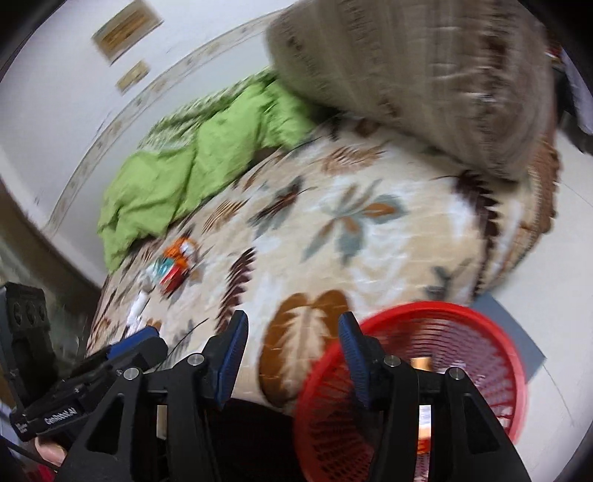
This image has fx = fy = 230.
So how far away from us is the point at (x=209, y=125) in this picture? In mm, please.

The point at (x=209, y=125) is at a depth of 716 millimeters.

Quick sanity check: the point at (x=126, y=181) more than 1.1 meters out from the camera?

No

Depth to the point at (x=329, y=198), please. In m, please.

Relative to the camera, the point at (x=329, y=198) sits at a depth of 0.377 meters.

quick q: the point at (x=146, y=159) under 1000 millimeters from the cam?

Yes

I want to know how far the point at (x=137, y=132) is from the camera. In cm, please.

The depth of the point at (x=137, y=132) is 78.2 centimeters.

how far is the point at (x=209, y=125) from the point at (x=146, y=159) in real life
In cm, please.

The point at (x=146, y=159) and the point at (x=209, y=125) sit about 27.9 centimeters from each other.

